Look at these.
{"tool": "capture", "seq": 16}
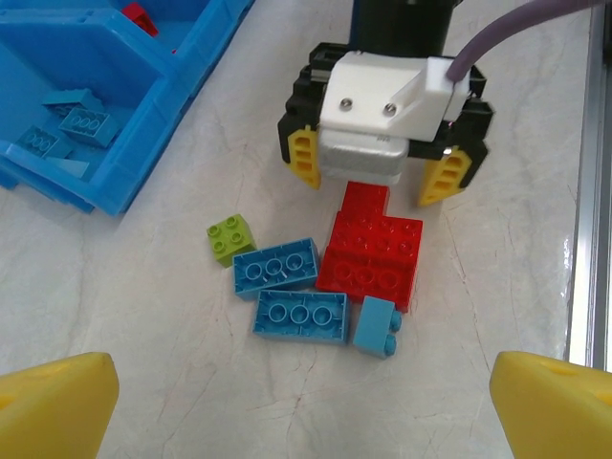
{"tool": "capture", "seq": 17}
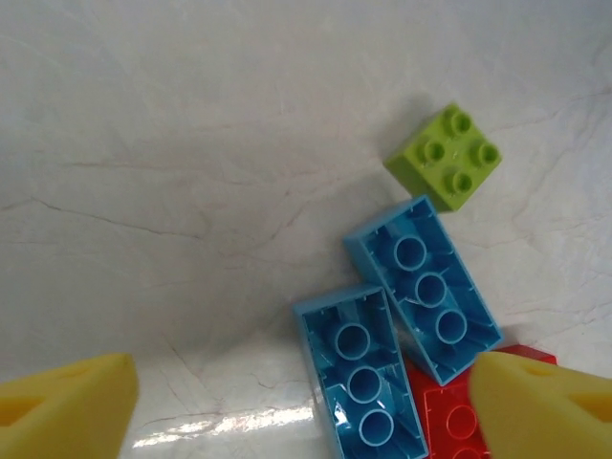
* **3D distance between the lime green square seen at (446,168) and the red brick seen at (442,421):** 95 mm
